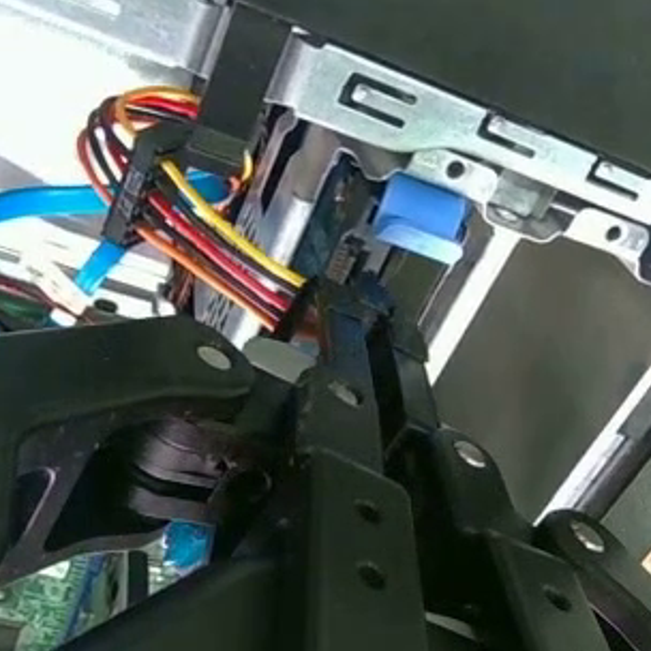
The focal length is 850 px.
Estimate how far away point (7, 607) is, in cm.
40.5
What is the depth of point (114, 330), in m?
0.104
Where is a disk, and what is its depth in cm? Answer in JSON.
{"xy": [418, 221], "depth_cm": 15.8}
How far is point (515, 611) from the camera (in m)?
0.089
